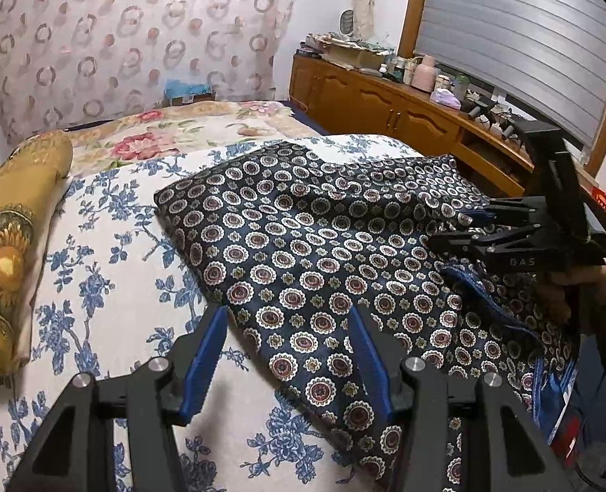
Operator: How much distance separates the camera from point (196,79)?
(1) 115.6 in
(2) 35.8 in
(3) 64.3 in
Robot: (3)
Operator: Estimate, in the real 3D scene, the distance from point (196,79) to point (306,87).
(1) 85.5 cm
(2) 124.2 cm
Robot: (1)
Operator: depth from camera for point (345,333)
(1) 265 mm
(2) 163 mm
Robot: (2)
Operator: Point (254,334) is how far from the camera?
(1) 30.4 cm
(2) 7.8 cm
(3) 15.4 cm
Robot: (3)
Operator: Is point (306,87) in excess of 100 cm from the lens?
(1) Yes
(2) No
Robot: (1)
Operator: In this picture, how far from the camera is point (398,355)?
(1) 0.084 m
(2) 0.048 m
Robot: (1)
